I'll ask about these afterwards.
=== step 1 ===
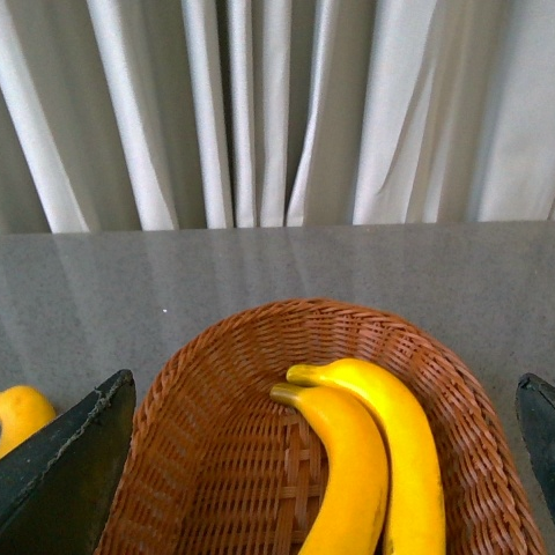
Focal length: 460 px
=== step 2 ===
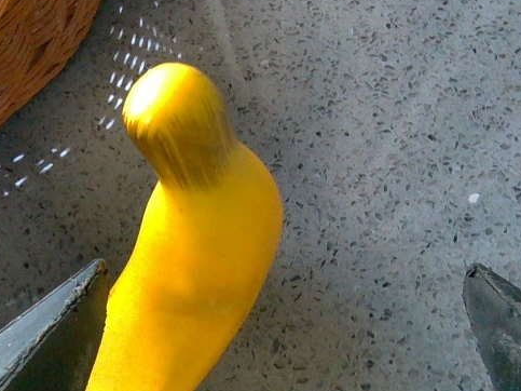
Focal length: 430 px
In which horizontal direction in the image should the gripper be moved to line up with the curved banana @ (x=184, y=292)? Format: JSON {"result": "left"}
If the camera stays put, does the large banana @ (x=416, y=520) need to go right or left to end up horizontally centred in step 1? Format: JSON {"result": "left"}
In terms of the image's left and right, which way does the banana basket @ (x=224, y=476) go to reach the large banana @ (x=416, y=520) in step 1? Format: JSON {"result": "right"}
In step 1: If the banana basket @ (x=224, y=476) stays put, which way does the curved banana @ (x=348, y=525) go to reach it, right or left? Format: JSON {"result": "left"}
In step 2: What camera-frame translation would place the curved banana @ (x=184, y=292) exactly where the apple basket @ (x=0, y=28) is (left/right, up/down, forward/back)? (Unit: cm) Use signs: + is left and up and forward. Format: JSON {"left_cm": 5.5, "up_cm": 7.1, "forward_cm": 1.6}
